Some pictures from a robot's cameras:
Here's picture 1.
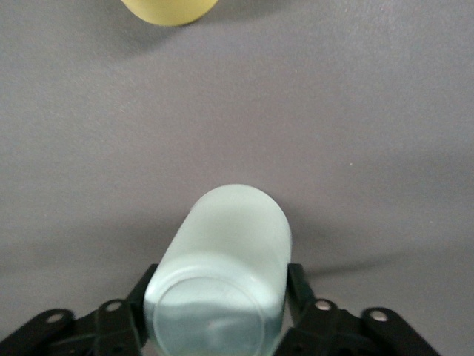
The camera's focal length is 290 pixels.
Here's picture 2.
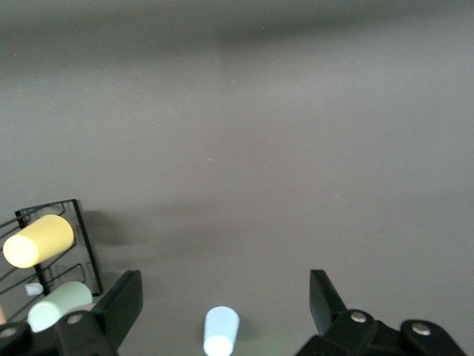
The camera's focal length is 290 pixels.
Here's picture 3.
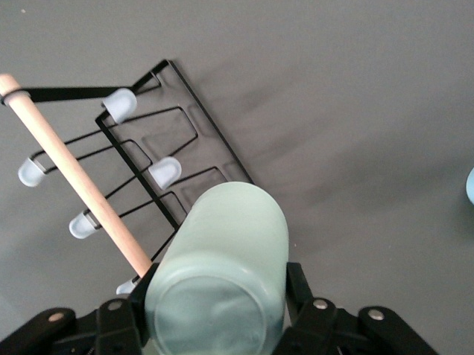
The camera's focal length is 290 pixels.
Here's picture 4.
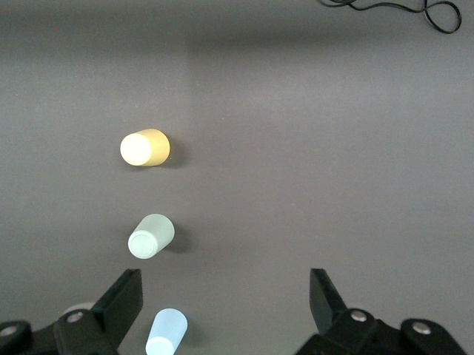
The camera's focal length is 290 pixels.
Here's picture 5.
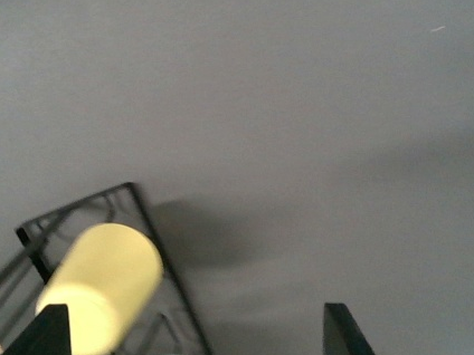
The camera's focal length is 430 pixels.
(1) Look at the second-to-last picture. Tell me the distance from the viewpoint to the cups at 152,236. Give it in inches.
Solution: 20.7
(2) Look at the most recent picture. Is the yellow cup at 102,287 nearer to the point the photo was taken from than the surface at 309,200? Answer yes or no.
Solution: yes
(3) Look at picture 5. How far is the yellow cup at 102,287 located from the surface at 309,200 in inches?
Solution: 8.2
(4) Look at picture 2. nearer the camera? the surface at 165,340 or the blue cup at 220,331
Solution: blue cup at 220,331
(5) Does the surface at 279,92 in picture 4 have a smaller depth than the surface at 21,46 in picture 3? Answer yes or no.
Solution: no
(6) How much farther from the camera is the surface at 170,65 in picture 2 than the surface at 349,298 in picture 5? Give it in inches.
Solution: 3.8
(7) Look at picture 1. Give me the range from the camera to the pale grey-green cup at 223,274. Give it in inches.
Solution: 4.4
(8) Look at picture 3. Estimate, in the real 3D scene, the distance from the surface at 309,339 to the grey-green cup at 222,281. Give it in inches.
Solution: 1.6
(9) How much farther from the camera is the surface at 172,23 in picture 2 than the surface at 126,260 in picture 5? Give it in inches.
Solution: 7.7
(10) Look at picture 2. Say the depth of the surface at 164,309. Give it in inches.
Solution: 26.0
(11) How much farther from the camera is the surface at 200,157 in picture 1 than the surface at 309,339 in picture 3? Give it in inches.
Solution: 3.9
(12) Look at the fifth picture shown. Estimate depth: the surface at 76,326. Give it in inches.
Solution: 11.1
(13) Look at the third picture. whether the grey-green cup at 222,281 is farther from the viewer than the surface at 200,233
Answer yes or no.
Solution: no
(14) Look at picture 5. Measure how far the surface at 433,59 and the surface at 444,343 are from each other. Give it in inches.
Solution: 11.5
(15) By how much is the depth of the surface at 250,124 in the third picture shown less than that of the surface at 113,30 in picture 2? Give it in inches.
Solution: 6.8
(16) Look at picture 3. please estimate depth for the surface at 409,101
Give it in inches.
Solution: 12.8
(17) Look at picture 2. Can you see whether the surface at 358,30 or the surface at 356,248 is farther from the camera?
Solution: surface at 356,248
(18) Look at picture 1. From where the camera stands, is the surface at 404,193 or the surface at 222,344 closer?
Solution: surface at 222,344
